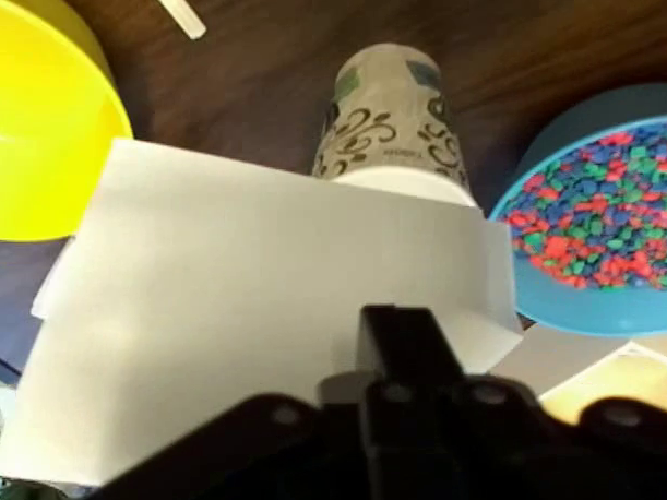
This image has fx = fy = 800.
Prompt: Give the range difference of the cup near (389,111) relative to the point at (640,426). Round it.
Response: 27 centimetres.

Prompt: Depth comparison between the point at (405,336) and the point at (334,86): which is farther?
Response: The point at (334,86).

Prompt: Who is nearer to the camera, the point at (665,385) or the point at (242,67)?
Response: The point at (242,67).

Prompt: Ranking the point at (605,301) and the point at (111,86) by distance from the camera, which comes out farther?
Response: The point at (605,301).

